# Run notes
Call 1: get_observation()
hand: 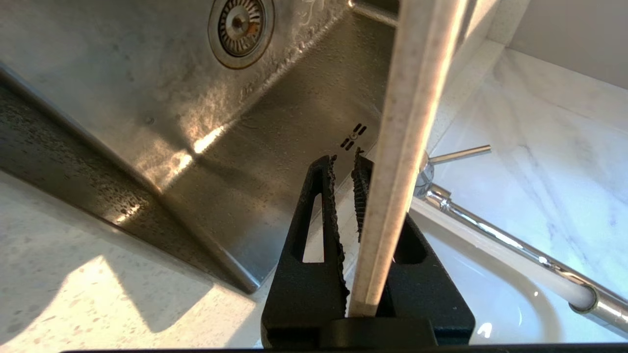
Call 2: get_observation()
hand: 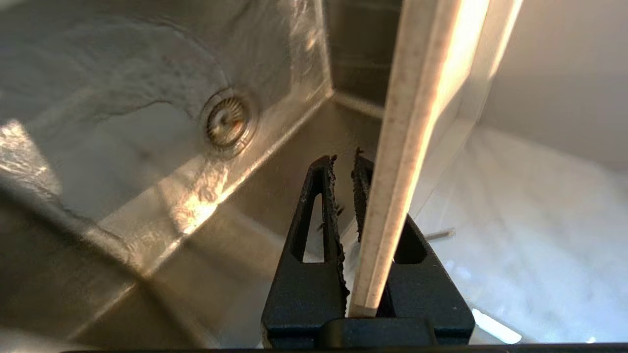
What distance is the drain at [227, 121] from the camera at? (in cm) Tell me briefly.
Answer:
Looks like 47.1 cm.
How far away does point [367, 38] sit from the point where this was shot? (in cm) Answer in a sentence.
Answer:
The depth is 51.6 cm.
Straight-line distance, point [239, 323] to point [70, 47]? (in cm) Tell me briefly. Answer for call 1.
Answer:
Straight line: 30.4 cm.
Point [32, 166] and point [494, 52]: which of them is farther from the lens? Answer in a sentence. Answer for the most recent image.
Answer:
Point [494, 52] sits farther back.
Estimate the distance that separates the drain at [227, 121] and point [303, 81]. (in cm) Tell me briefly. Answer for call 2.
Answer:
Straight line: 17.3 cm.
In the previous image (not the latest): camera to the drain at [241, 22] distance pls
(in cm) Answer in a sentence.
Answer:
It's roughly 41.4 cm from the lens.
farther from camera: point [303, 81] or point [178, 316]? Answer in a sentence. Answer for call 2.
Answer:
That's point [303, 81].
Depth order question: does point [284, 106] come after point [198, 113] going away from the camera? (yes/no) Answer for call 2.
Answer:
Yes.
